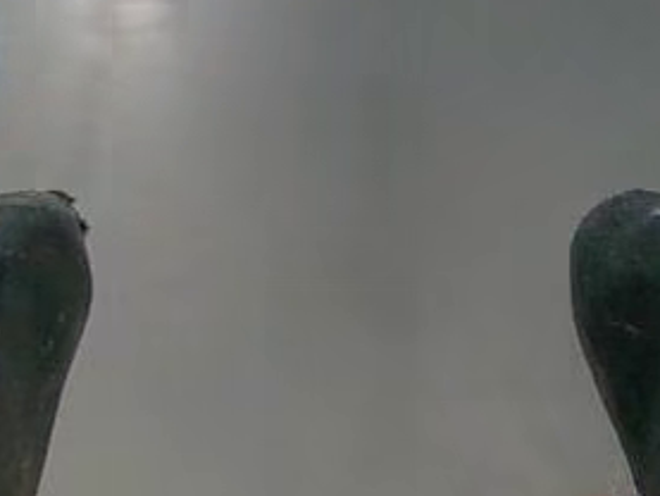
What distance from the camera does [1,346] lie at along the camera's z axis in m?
0.07

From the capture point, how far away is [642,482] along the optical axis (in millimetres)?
94

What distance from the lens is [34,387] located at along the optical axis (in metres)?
0.08

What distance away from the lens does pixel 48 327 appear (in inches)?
3.44

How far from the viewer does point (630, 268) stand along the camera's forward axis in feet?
0.28

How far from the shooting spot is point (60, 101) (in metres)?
0.43

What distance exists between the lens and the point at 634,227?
0.10 meters
